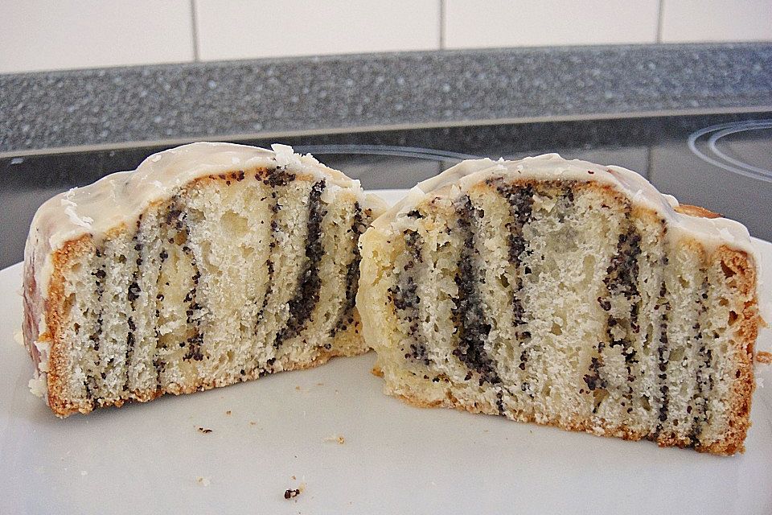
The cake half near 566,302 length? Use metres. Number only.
0.100
